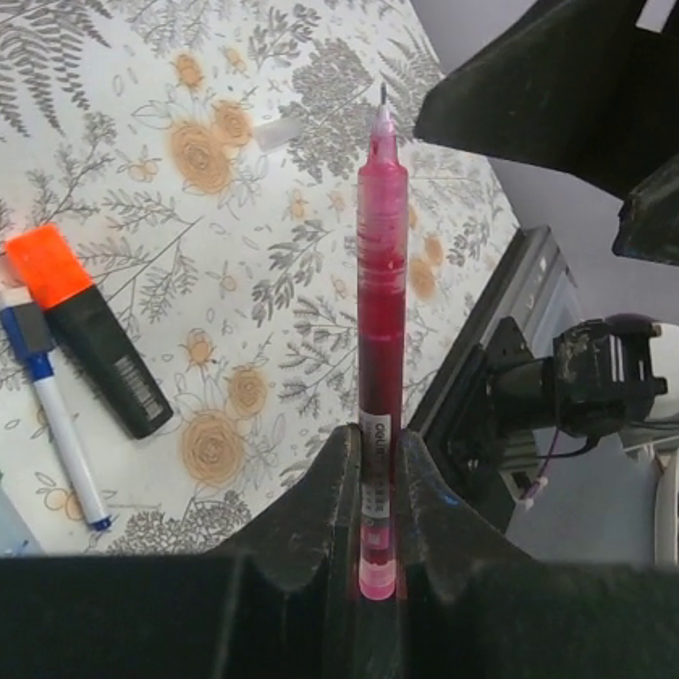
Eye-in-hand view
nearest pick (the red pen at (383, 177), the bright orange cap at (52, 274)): red pen
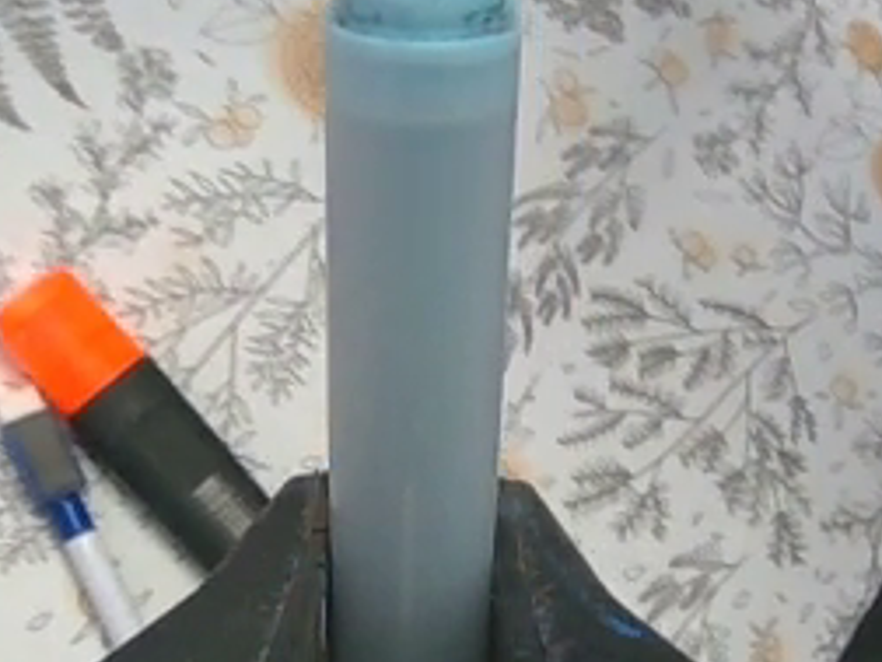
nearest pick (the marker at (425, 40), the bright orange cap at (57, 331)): marker
